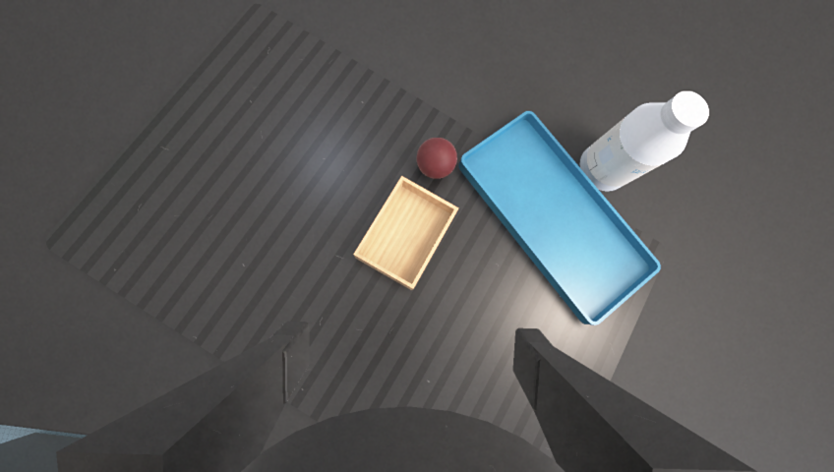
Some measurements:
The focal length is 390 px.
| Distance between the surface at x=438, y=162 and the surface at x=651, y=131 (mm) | 180 mm |
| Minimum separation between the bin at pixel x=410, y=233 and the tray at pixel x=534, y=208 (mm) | 34 mm |
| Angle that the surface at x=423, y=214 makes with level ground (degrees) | 0 degrees |
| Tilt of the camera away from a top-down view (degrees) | 13 degrees |
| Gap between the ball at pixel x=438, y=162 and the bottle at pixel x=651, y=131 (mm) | 138 mm |
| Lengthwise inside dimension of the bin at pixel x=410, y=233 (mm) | 82 mm |
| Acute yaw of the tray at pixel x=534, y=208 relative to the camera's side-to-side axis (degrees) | 53 degrees |
